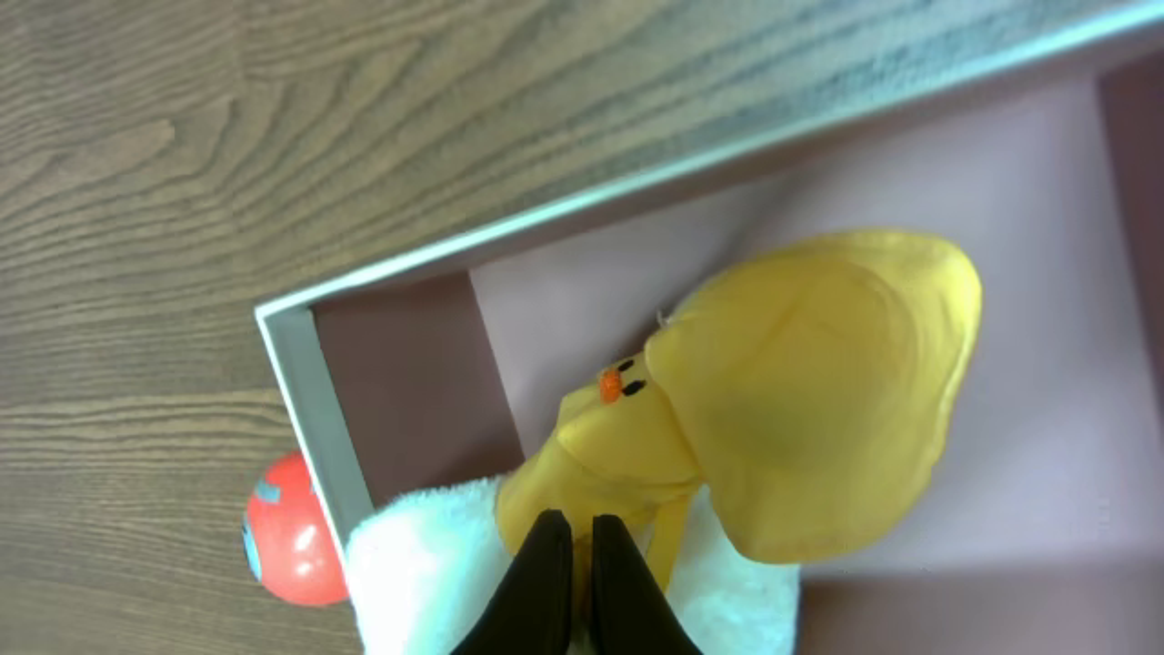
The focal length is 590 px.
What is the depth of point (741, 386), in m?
0.093
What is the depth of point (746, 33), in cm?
17.0
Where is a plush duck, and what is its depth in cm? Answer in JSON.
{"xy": [750, 439], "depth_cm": 9.3}
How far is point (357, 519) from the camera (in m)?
0.143
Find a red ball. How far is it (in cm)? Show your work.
Pixel: (288, 544)
Edges: (265, 476), (309, 605)
Size in the image = sqrt((309 - 265)^2 + (605 - 476)^2) = 136 px
Physical size ≈ 4.7 cm
Distance = focal length * physical size / size in the image = 590 * 4.7 / 136 = 20.4 cm
